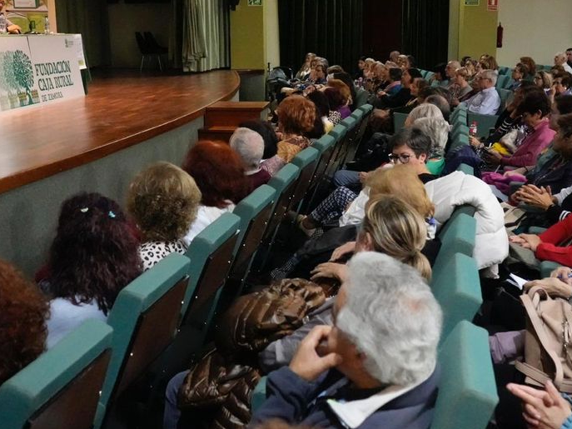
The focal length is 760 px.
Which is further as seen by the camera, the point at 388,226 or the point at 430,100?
the point at 430,100

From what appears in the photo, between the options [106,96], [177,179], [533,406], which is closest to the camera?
[533,406]

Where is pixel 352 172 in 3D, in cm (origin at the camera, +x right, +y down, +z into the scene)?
(45, -28, 504)

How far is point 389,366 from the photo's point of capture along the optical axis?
1453mm

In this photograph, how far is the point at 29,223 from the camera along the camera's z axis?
377cm

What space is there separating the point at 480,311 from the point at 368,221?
736mm

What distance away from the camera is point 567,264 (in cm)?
308

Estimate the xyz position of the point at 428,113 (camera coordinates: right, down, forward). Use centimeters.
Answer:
(87, -61, 454)

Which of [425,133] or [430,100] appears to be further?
[430,100]

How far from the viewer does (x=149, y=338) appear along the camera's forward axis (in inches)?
79.8

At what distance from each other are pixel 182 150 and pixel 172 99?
146cm

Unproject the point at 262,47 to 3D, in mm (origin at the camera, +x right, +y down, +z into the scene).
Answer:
(-386, -2815, 12705)

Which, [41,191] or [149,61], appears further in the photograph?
[149,61]

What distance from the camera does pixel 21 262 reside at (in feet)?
11.9

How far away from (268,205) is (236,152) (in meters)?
0.92

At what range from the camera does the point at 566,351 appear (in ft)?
6.81

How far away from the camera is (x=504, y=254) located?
3.03 meters

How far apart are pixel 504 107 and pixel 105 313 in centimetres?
575

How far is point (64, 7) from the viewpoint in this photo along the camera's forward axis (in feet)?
40.5

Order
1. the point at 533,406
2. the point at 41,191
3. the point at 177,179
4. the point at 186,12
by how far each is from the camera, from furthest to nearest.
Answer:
the point at 186,12 → the point at 41,191 → the point at 177,179 → the point at 533,406

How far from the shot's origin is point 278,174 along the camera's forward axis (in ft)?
11.5

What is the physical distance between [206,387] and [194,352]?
0.69 meters

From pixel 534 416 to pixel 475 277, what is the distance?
1.27ft
